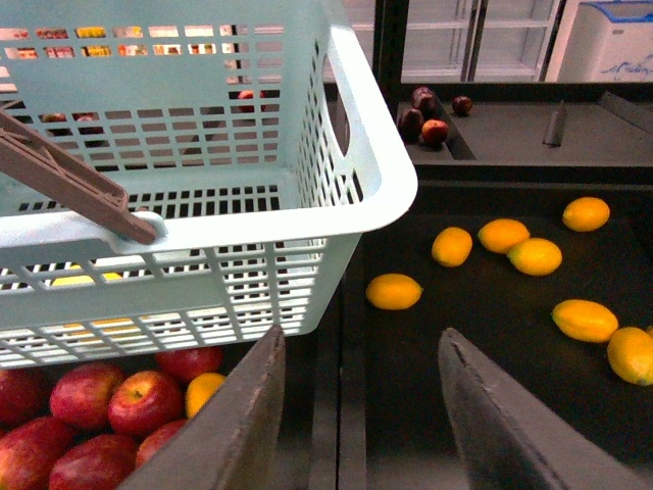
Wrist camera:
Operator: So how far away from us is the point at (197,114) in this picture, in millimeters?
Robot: roughly 400 millimeters
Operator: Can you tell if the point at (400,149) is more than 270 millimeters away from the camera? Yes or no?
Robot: no
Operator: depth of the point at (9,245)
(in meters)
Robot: roughly 0.15 meters
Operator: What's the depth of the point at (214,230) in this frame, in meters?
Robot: roughly 0.17 meters
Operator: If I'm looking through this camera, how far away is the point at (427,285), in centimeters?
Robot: roughly 69 centimeters
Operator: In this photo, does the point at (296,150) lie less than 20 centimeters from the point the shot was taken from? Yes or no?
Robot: no
